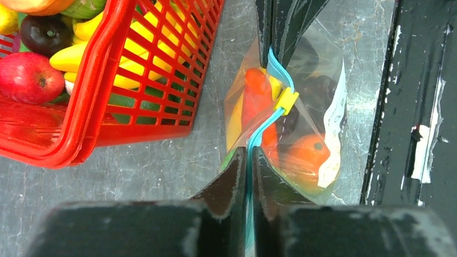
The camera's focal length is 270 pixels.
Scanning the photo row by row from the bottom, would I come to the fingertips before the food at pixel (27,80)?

yes

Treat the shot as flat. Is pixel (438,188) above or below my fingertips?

below

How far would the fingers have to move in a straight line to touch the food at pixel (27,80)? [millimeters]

384 mm

